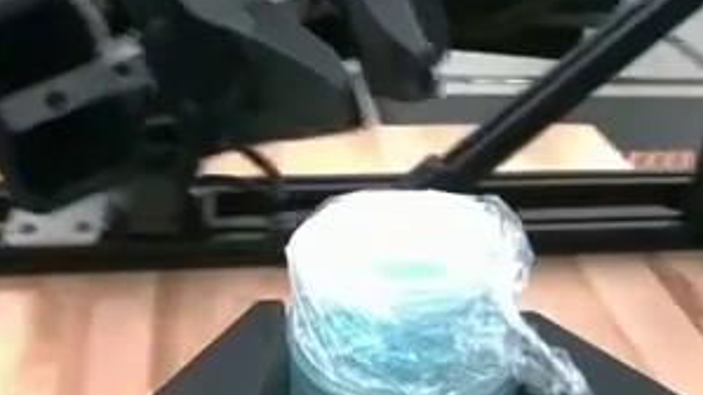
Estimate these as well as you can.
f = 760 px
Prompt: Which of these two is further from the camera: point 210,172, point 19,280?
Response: point 210,172

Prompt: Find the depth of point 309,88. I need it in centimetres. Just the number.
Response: 19.3

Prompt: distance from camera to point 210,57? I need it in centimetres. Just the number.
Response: 20.2

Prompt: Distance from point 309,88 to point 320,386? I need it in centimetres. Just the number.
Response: 10.7

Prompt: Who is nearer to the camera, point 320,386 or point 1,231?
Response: point 320,386

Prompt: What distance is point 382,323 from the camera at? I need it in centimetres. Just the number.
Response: 9.8

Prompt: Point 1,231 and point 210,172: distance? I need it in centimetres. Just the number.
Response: 13.2

